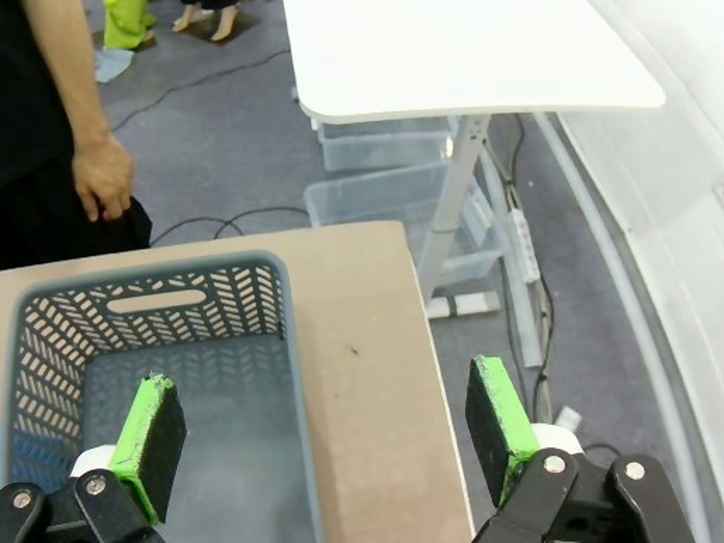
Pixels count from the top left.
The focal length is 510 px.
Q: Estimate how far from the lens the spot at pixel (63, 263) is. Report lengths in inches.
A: About 19.7 inches.
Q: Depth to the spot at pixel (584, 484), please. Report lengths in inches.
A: About 3.5 inches.
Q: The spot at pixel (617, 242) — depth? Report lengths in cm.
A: About 161.6 centimetres.
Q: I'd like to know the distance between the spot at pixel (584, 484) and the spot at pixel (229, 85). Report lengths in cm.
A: About 213.7 centimetres.
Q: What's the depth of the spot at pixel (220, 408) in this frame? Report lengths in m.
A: About 0.430 metres.
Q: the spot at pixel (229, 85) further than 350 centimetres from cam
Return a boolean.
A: False
